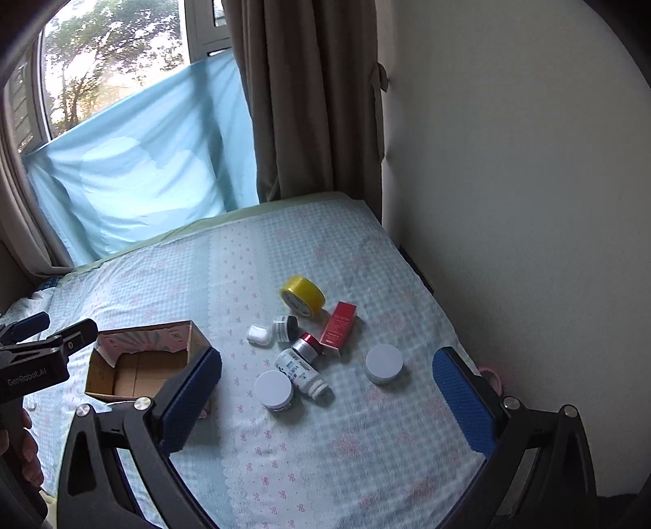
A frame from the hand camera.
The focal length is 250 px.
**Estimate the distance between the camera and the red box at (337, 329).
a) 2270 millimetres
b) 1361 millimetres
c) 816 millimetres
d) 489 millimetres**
d) 489 millimetres

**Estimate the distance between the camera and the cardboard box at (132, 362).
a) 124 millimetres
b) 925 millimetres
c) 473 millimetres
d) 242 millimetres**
c) 473 millimetres

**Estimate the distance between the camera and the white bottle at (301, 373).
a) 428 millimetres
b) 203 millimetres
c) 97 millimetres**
a) 428 millimetres

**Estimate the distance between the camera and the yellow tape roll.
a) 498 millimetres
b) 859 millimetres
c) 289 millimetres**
a) 498 millimetres

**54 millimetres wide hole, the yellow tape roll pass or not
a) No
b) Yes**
a) No

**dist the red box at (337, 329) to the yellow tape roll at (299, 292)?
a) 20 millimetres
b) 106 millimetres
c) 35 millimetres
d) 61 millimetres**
b) 106 millimetres

